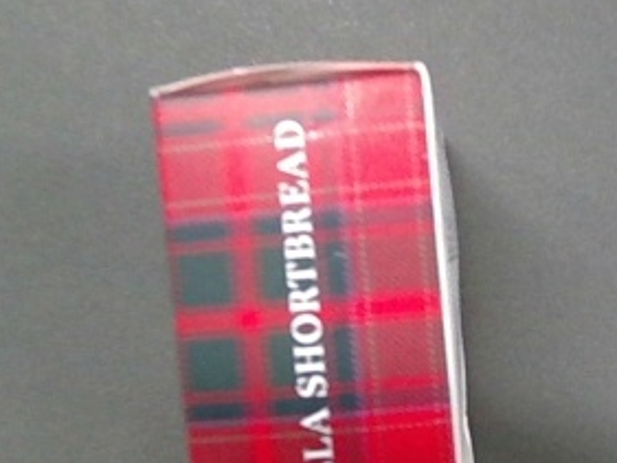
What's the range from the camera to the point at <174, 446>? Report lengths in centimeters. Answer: 22.9 centimeters
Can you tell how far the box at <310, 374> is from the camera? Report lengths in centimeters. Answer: 11.9 centimeters
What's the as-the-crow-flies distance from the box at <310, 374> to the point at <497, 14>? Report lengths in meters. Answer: 0.131 meters
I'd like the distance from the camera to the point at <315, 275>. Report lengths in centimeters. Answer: 11.8 centimeters
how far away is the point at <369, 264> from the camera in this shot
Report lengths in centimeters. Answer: 11.7 centimeters
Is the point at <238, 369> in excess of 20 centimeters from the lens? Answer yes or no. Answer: no
